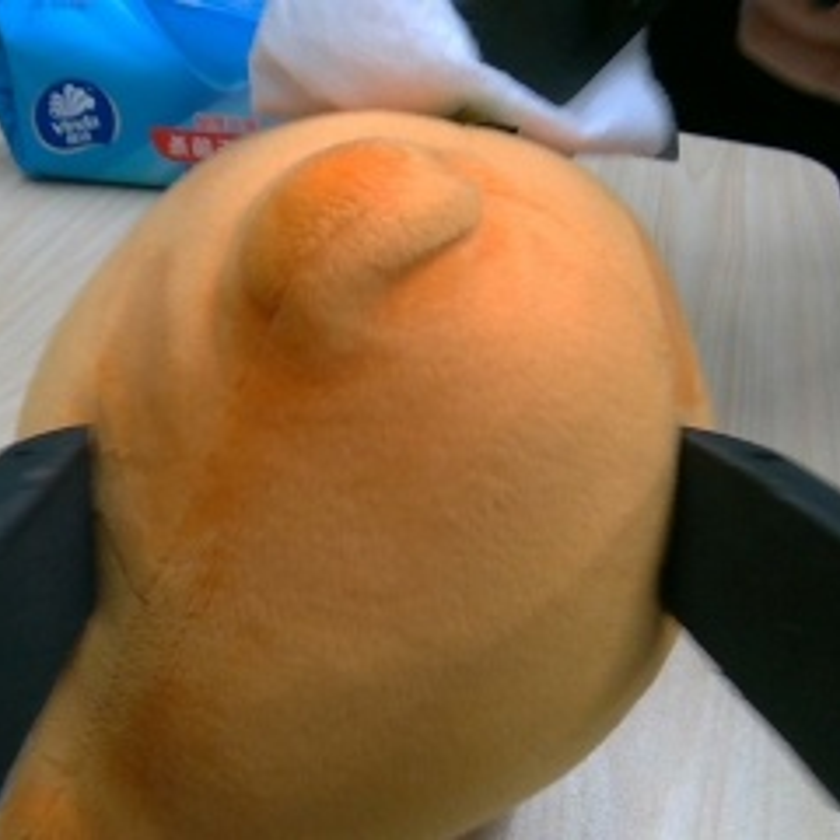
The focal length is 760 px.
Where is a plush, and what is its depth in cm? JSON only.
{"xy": [369, 358], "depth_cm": 7.6}
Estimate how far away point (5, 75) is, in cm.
30.0
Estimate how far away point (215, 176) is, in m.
0.091
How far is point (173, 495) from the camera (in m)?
0.081
